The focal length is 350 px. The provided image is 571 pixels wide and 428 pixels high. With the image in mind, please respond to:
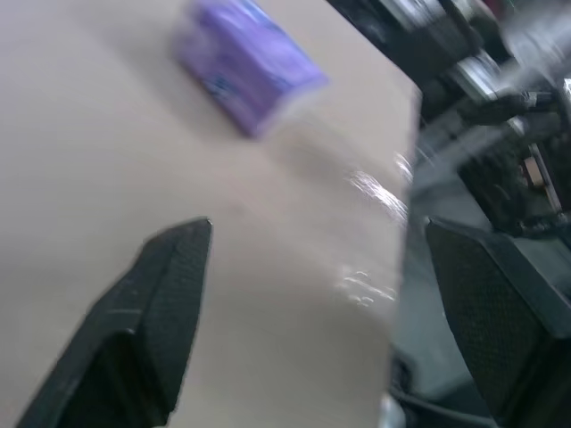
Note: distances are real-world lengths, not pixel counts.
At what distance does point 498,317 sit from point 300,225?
0.661 feet

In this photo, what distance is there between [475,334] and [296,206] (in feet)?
0.673

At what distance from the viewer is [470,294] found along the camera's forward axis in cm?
7.8

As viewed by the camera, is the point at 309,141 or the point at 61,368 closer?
the point at 61,368

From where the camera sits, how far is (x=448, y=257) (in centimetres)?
8.9

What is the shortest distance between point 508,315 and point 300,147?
0.875 ft

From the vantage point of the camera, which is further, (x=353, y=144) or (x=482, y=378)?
(x=353, y=144)

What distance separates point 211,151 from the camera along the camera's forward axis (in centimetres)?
25.4

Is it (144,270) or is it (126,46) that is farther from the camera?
(126,46)

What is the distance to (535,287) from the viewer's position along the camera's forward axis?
0.064 metres

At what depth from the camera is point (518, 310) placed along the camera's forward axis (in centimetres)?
6.3

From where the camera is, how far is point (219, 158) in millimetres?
255

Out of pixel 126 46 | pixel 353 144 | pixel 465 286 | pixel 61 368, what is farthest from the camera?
pixel 353 144

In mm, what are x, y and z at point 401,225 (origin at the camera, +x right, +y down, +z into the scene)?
(115, 10, 350)

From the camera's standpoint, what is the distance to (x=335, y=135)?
367 mm

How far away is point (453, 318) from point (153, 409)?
6.9 centimetres

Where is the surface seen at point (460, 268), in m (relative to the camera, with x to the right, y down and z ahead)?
(0.041, 0.013, 0.082)

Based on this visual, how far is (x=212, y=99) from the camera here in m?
0.283

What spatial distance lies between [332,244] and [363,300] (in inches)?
1.88

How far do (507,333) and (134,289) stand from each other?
0.071 m

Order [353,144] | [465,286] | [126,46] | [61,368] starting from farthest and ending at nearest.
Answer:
[353,144] > [126,46] > [465,286] > [61,368]

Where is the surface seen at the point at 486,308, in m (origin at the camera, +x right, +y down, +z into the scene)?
(0.041, 0.019, 0.072)

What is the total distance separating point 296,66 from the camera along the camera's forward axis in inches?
11.02
